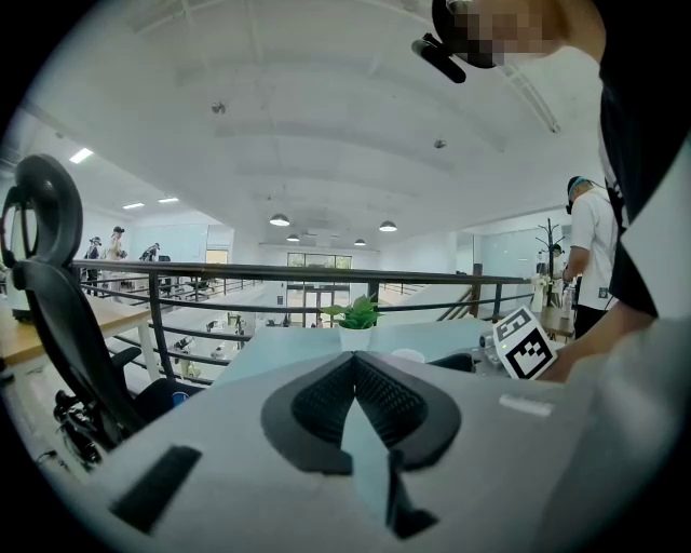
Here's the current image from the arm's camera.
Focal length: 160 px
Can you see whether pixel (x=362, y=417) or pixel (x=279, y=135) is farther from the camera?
pixel (x=279, y=135)
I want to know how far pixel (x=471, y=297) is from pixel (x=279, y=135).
16.7 ft
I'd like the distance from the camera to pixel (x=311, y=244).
21.2 ft
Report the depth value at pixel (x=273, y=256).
21.0 ft
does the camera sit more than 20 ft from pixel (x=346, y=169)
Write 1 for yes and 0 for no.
0
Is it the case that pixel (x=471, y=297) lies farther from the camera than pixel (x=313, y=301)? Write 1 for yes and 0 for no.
0
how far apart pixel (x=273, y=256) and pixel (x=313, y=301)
9.1 ft
